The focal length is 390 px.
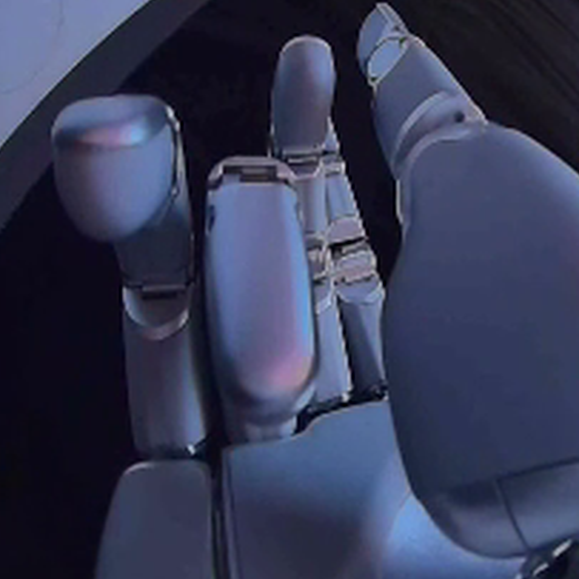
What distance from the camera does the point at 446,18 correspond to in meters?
1.15

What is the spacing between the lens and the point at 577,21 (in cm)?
171.8

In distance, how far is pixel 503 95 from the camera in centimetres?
111.9

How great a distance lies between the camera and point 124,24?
0.956 ft

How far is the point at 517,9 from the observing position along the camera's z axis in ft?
4.60

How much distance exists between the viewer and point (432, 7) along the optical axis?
1141 millimetres

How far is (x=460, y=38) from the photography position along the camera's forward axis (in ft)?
3.75
